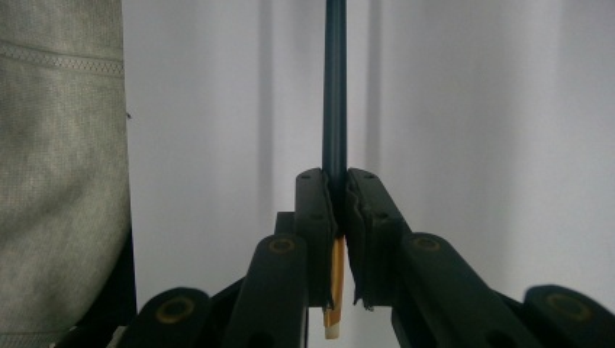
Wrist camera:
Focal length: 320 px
**how far away is the point at column 97, row 286 from the camera in this shot
(in mm) Number only.**
255

**Estimate depth: the point at column 460, row 231. (in mm) Number only.**
177

**How far is the point at column 151, row 192 from where the picture was taken, in mm? Number only.**
182

**Does the point at column 180, row 177 fall at a range of less than 300mm from the camera? Return a boolean.**
True

**Can you estimate how far the point at column 97, row 299 is from the point at column 460, row 231, in mm? Number only.**
310

**Calculate the distance from the point at column 241, row 112 to the point at column 151, row 192. (in mm) Number only.**
70

